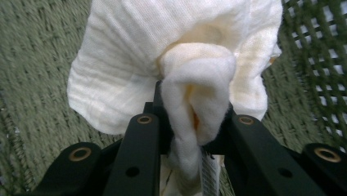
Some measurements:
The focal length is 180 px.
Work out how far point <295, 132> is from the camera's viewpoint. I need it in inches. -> Around 6.0 inches
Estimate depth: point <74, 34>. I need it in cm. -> Around 15.0 centimetres
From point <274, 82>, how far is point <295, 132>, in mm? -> Around 48 millimetres
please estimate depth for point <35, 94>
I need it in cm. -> Around 14.9 centimetres
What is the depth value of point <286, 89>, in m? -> Around 0.152 metres
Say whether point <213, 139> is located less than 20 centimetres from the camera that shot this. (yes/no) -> Yes
